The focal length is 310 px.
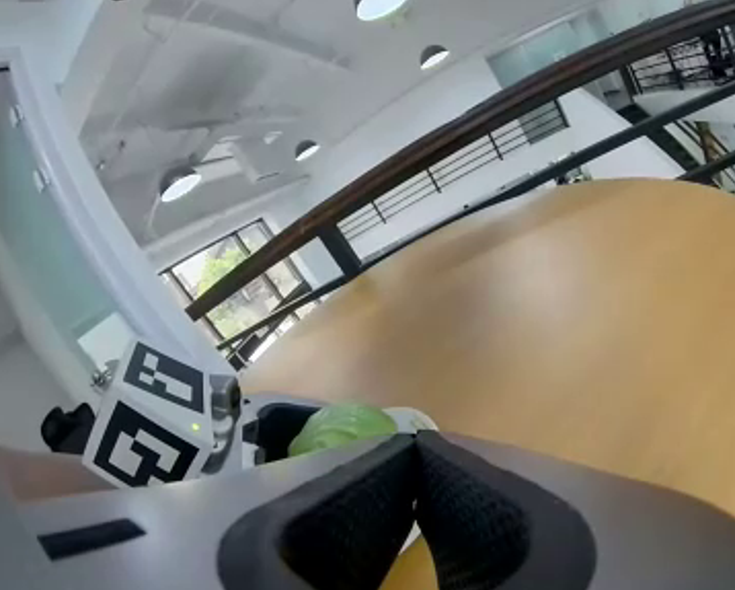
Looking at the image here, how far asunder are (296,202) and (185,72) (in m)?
3.809

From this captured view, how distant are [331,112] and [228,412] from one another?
21.964ft

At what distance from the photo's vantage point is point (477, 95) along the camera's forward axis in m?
5.012

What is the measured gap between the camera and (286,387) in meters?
0.564

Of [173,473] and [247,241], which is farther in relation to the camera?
[247,241]

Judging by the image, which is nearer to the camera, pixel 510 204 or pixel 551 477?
pixel 551 477

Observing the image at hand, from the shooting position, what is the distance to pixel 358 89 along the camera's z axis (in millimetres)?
5381

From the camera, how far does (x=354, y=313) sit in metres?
0.678

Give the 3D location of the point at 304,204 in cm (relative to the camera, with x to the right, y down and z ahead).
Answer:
(-143.1, -199.5, 680.0)

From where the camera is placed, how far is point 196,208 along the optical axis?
182.96 inches

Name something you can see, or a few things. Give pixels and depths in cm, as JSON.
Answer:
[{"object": "cabbage", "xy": [331, 426], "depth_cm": 22.3}]

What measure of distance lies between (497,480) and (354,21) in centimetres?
589.3

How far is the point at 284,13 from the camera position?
314.3 cm

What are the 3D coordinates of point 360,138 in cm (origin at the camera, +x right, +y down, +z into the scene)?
(-22.1, -321.0, 599.2)

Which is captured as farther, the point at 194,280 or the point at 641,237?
the point at 194,280

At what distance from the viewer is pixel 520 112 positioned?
62.2 cm

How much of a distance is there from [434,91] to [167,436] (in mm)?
6626

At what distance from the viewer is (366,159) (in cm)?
609.7
